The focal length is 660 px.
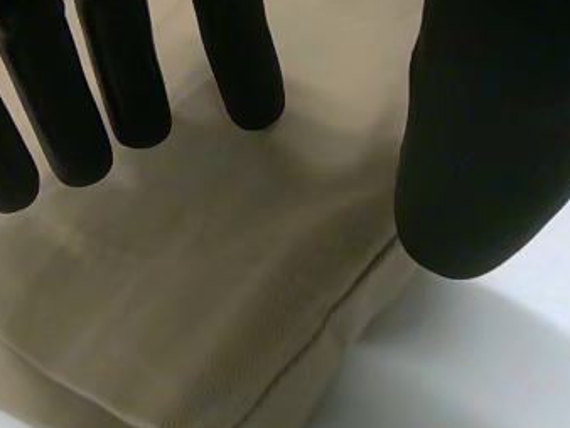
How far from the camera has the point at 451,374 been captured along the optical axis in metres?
0.293

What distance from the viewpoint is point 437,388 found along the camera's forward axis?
289 millimetres

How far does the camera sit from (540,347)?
30.0 centimetres

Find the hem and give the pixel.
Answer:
(137, 334)

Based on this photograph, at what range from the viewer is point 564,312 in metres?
0.310

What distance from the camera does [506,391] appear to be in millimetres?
287

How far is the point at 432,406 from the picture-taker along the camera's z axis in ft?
0.931

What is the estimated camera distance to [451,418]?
0.280m
